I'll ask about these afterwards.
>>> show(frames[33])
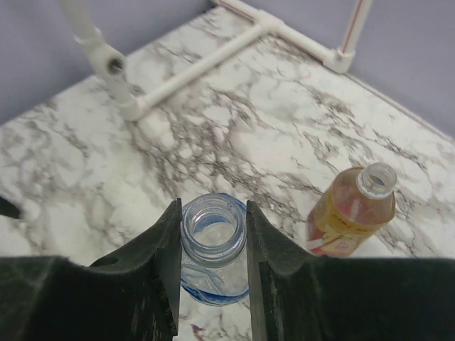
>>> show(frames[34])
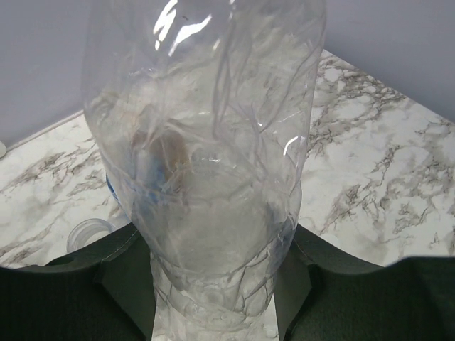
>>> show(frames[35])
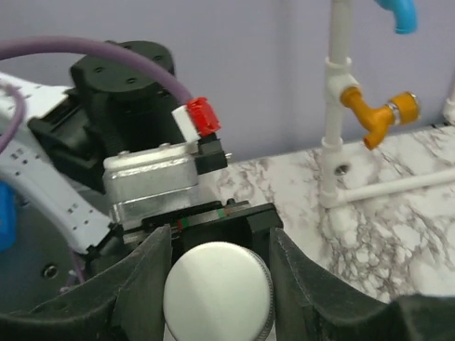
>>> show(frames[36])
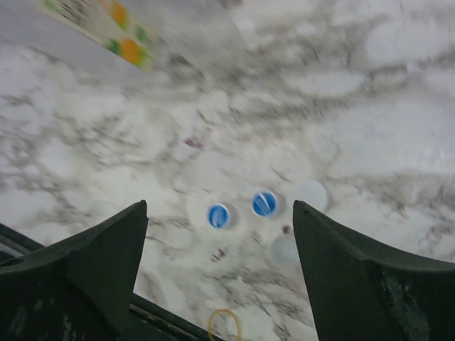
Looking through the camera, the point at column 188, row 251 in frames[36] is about 33.2 centimetres away.
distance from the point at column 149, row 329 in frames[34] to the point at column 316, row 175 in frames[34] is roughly 46.1 centimetres
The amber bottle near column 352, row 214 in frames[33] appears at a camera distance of 26.6 centimetres.
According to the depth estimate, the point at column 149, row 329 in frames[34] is 10.9 centimetres from the camera.
